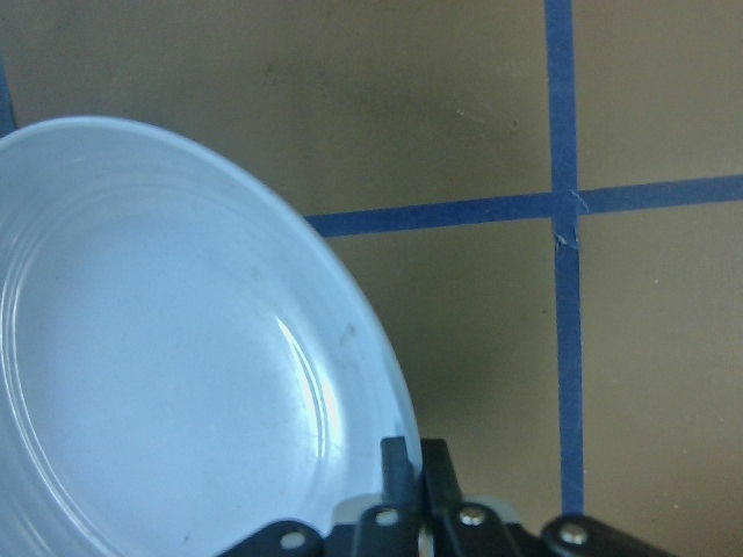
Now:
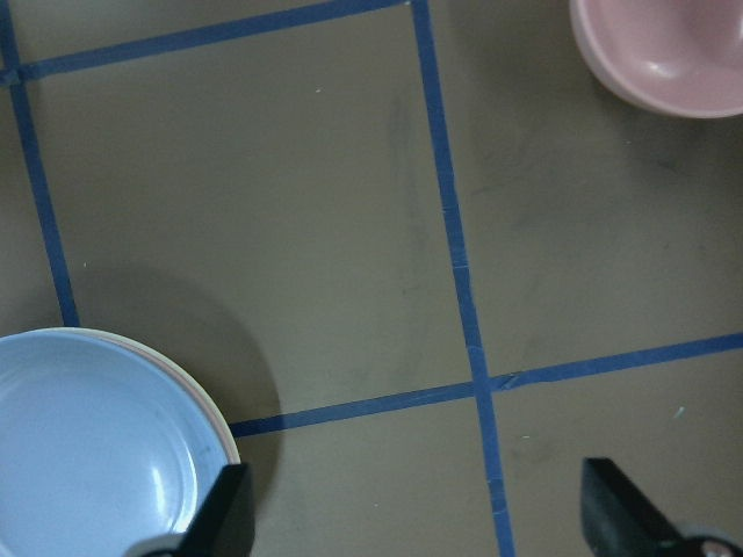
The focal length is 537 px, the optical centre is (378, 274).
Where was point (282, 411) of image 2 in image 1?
out of view
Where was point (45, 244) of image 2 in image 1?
out of view
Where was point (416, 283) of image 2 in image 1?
out of view
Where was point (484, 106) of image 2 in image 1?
out of view
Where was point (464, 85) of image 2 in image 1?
out of view
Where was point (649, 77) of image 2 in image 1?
out of view
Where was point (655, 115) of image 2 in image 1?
out of view
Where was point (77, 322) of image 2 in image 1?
out of view
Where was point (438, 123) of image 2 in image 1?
out of view
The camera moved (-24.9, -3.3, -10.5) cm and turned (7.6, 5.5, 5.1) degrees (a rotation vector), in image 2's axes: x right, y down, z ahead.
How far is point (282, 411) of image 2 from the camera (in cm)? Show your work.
Match in image 1: out of view, so can't triangulate
Estimated depth ≈ 33.9 cm
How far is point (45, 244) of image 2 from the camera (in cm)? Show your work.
Match in image 1: out of view, so can't triangulate
Estimated depth ≈ 33.0 cm
